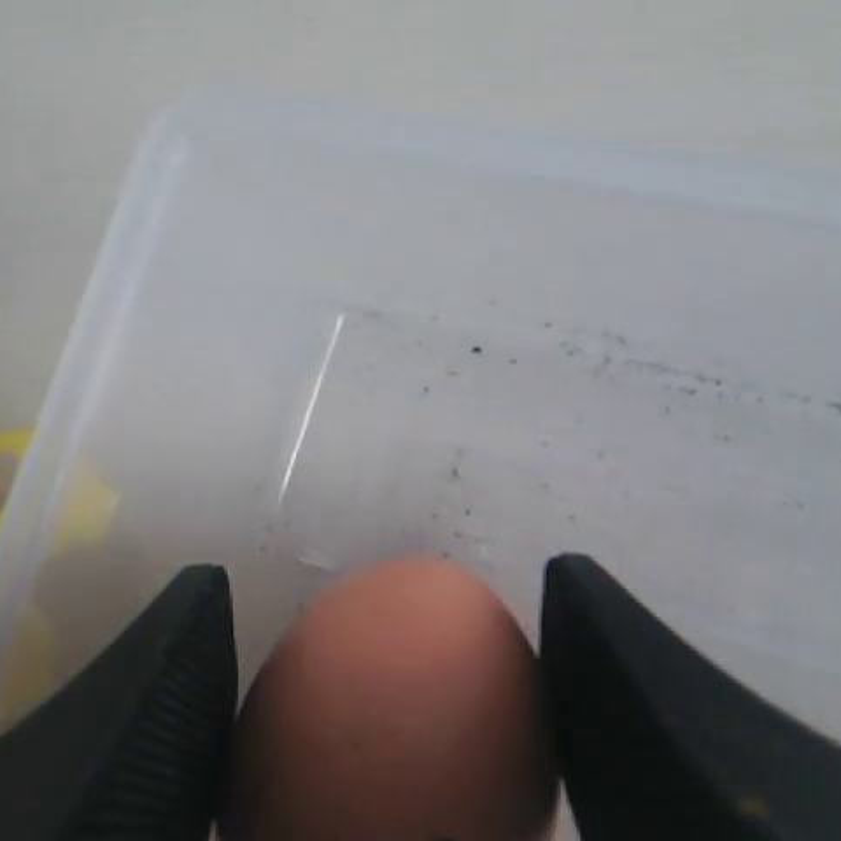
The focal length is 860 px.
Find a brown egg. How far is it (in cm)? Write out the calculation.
Location: (389, 726)
Endpoints: (247, 699), (540, 699)
Span in pixels = 540 − 247 = 293 px
Actual span ≈ 3.7 cm
Depth = focal length × actual span / span in pixels = 860 × 3.7 / 293 = 10.9 cm
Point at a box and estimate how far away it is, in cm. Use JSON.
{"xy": [367, 337], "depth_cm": 15.8}
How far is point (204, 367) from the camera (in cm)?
16.5
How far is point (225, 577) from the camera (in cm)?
11.4
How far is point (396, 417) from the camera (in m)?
0.153
